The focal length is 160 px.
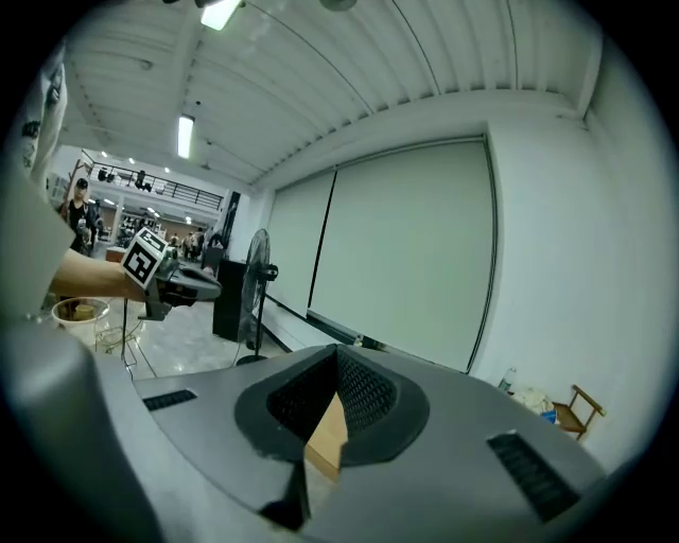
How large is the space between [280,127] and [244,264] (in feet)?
6.082

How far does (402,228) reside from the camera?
133.4cm

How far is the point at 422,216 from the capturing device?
122.7 centimetres

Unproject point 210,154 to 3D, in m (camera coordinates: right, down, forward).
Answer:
(-2.428, -2.151, 2.097)

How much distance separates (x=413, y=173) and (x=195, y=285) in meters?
1.706

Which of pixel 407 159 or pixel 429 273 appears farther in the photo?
pixel 407 159

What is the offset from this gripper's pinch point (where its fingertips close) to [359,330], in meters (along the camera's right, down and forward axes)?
(0.184, 0.538, 1.379)

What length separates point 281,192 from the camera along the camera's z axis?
2867mm

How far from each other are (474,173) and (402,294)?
1.190 metres

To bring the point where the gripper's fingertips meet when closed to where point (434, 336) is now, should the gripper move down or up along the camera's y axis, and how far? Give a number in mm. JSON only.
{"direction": "down", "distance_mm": 463}

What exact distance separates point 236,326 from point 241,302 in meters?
0.324

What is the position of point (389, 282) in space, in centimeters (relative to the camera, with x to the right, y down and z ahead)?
(42.7, 11.5, 135.5)

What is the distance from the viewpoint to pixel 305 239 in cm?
216.7

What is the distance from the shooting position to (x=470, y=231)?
986mm

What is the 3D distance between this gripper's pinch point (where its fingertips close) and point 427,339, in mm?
1302

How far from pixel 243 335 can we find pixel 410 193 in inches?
100.93

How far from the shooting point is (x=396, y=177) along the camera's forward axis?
1.408 metres

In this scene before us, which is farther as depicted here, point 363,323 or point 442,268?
point 363,323

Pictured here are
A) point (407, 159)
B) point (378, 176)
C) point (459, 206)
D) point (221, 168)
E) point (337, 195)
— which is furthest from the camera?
point (221, 168)

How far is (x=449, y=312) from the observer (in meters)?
1.032

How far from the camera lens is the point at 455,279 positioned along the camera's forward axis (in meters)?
1.032

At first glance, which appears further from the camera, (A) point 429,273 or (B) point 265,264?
(B) point 265,264

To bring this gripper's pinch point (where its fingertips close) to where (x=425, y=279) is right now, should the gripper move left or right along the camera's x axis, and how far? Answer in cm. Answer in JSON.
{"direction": "right", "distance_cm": 67.6}

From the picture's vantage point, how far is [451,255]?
1067 millimetres

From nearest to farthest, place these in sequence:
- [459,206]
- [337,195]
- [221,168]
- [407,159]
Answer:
[459,206], [407,159], [337,195], [221,168]

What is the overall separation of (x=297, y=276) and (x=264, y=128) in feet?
6.964

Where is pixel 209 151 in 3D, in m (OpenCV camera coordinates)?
(-2.364, -2.135, 1.993)
